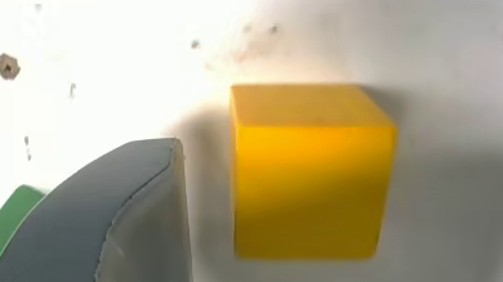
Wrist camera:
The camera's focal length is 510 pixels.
Is the yellow cube's width under 3 inches?
Yep
